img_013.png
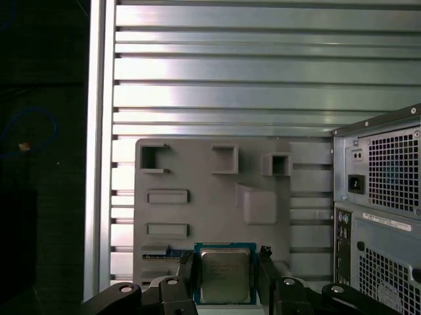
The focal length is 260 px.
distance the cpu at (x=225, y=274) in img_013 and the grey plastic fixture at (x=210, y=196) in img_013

Straight line: 211 mm.

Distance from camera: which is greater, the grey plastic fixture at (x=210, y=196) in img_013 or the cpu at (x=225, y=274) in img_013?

The grey plastic fixture is further.

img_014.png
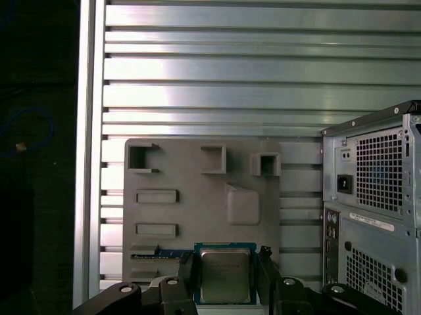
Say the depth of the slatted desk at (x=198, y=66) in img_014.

379 mm or so.

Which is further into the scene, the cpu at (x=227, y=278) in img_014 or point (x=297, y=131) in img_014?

Point (x=297, y=131) in img_014 is more distant.

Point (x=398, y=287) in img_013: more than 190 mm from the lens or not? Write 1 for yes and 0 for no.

1

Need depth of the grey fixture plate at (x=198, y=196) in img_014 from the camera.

Roughly 366 mm.

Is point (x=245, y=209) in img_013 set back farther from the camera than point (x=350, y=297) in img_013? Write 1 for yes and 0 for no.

1

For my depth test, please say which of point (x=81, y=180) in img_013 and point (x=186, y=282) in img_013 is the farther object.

Point (x=81, y=180) in img_013 is further.

